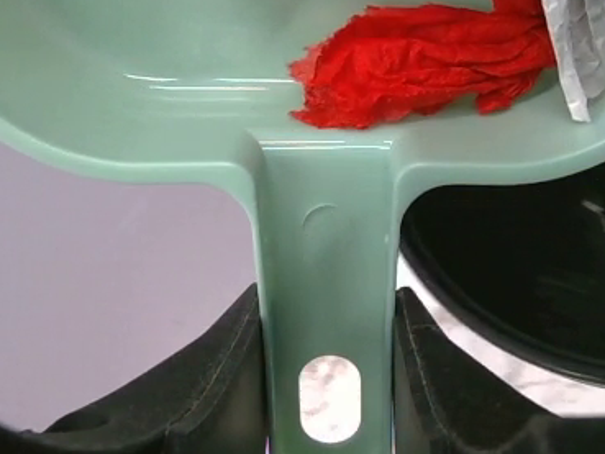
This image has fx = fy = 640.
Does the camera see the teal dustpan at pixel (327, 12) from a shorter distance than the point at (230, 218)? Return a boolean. True
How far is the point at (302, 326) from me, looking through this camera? 122mm
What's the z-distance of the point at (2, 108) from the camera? 108mm
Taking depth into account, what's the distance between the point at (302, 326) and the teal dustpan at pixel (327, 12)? 60mm
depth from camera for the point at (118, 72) 128mm
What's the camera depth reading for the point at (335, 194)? 113mm
